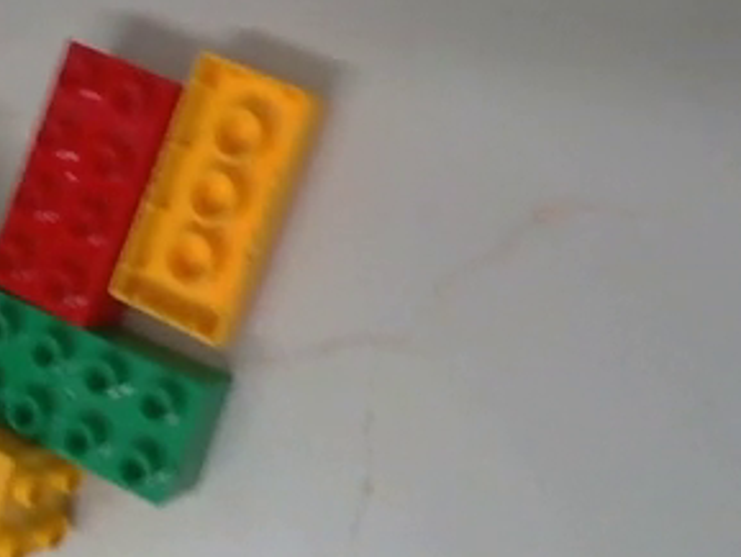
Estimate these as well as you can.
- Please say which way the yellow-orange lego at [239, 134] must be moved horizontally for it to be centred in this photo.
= right
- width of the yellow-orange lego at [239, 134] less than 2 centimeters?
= Nope.
